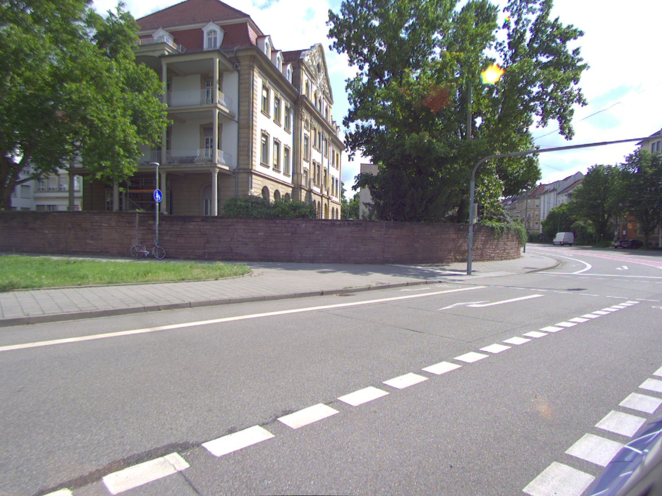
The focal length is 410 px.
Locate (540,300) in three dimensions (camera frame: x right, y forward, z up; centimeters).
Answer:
(540, 1100, -130)

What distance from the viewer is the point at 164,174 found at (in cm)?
3112

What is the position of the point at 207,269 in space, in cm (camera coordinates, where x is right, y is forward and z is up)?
(-451, 1474, -76)

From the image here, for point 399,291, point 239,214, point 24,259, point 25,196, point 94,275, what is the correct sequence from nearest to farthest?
point 94,275 < point 399,291 < point 24,259 < point 239,214 < point 25,196

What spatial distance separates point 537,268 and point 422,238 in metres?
6.13

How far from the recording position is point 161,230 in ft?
66.9

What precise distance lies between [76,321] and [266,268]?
33.4ft

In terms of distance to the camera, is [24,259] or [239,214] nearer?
[24,259]

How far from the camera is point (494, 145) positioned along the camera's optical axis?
25.0 metres

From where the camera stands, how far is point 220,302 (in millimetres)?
9532

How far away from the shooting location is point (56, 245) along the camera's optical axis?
2129 cm

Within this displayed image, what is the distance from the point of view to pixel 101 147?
2053 cm

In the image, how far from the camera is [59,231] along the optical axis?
2117cm

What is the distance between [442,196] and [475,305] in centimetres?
1300

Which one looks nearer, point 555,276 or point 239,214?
point 555,276

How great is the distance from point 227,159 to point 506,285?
81.1 feet

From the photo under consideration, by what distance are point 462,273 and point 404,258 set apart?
498 centimetres

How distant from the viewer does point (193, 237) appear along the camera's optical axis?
2043cm

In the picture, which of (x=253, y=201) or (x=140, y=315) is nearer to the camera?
(x=140, y=315)

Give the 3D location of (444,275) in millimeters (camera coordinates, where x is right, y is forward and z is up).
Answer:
(4833, 17874, -1133)

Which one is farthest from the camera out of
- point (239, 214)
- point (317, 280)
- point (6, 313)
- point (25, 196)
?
point (25, 196)

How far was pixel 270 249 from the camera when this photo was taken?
68.8 ft

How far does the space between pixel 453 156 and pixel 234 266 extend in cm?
1334
